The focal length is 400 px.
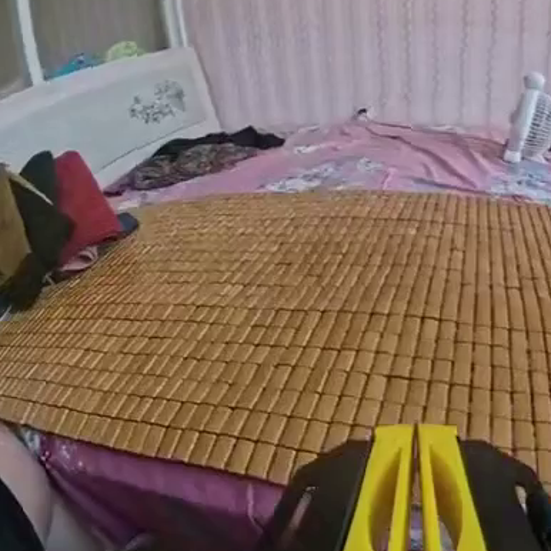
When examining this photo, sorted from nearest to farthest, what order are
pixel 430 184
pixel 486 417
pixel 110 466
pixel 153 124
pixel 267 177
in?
1. pixel 486 417
2. pixel 110 466
3. pixel 430 184
4. pixel 267 177
5. pixel 153 124

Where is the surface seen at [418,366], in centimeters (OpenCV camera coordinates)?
(15.8, 9.7, 42.2)

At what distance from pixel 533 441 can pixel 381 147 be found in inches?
50.03

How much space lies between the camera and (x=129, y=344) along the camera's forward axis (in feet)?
2.001

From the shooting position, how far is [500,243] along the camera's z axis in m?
0.656

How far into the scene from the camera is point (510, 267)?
1.890 ft

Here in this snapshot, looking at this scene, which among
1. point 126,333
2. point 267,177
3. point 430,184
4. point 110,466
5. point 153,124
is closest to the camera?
point 110,466

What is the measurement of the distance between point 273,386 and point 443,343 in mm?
208

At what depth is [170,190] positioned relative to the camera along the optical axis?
1380 mm

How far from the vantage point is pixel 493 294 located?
0.517m

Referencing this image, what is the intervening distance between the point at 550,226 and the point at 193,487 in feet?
2.572

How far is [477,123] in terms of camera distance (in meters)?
1.741

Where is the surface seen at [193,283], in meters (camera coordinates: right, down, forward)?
(-0.143, 0.009, 0.728)

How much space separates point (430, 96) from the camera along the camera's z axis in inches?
70.21

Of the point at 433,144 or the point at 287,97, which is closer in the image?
the point at 433,144

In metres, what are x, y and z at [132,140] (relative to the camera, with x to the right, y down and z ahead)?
(-0.624, -0.593, 1.745)

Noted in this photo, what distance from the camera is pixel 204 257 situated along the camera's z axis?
814 mm

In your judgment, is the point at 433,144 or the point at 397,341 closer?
the point at 397,341

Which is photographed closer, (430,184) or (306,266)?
(306,266)

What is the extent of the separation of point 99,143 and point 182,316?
4.180 feet

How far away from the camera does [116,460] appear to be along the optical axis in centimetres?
43.6

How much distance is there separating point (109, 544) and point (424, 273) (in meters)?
0.675

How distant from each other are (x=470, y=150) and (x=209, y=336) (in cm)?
112.7
